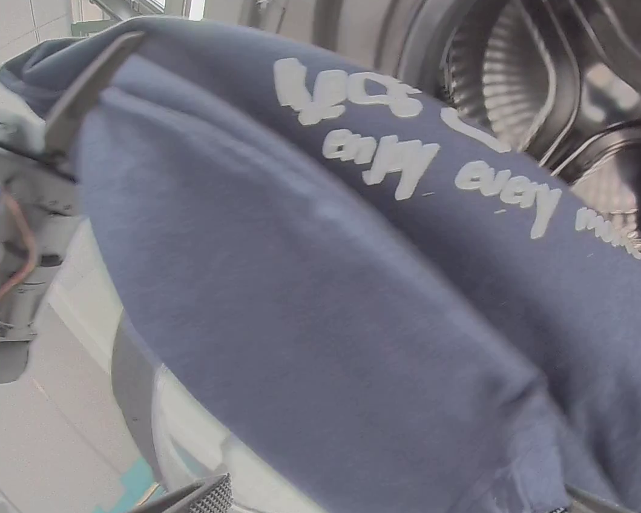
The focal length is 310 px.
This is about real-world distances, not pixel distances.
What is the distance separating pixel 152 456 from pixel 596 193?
0.724 metres

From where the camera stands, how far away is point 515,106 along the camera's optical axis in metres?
0.405

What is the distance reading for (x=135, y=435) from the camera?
336 millimetres

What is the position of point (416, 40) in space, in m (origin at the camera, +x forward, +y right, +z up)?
(0.191, 0.058, 0.148)

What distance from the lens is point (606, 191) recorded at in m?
0.355

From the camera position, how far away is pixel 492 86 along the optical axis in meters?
0.415

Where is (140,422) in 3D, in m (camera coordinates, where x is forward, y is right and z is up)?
(0.334, -0.231, -0.192)

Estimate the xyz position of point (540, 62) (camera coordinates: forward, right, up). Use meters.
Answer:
(0.339, 0.279, 0.280)

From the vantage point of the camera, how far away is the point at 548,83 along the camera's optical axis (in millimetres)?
346

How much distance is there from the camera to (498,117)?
436 millimetres

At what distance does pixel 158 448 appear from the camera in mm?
315

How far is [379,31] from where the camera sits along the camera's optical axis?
0.687ft

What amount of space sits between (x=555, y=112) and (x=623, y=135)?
0.324ft

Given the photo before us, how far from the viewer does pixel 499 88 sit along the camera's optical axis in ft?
1.339
